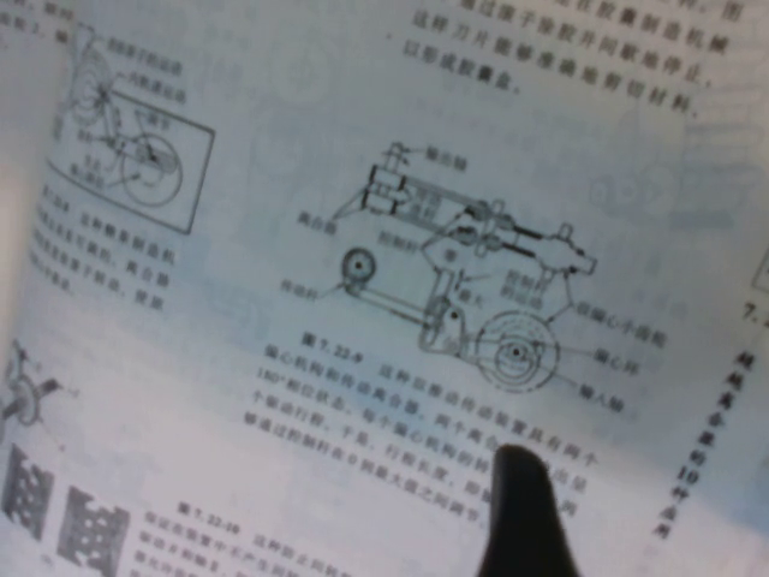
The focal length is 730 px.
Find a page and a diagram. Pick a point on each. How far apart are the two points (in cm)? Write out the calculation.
Page: at (356, 245), depth ≈ 14.1 cm
Diagram: at (498, 275), depth ≈ 13.7 cm
Gap in the image plane ≈ 2.7 cm
Depth gap = 14.1 − 13.7 = 0.4 cm
Distance = √(gap in the image plane² + depth gap²) = √(2.7² + 0.4²) = 2.7 cm
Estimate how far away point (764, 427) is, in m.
0.131
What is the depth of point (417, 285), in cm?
14.0
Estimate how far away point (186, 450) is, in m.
0.158
